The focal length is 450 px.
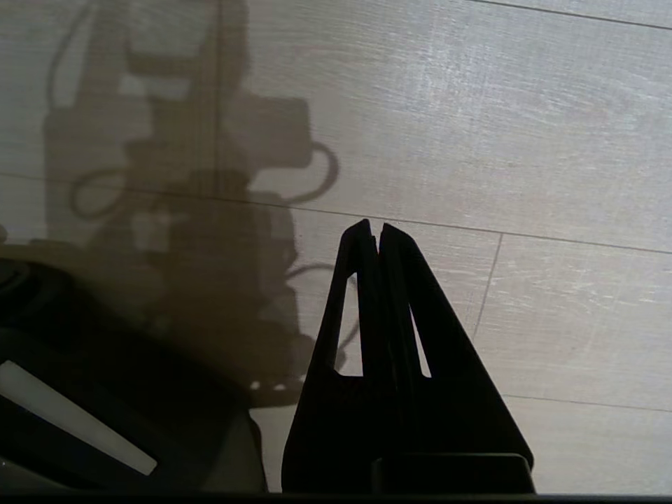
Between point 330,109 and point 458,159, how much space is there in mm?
130

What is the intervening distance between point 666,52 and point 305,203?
0.348m

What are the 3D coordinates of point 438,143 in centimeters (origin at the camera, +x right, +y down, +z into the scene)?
(9.6, -10.2, 42.1)

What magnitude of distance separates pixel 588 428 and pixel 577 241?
0.258 metres

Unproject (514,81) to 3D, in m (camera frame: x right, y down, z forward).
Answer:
(0.160, -0.152, 0.398)

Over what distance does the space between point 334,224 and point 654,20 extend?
1.084 ft

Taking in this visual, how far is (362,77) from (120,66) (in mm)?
214

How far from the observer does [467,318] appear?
0.493 meters

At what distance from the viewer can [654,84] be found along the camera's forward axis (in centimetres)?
39.7

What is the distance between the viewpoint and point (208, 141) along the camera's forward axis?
423mm

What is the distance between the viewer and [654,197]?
1.436 ft

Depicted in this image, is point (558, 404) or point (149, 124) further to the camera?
point (558, 404)

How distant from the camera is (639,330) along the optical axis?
1.632ft

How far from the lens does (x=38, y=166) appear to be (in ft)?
1.424

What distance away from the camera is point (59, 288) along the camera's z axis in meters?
0.458

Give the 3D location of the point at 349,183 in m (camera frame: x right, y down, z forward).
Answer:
(0.014, -0.066, 0.437)

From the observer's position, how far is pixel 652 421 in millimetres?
547

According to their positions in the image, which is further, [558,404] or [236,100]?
[558,404]

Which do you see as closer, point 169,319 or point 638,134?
point 638,134

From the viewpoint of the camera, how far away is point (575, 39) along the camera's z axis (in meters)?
0.384

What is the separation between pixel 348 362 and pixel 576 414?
0.957 feet
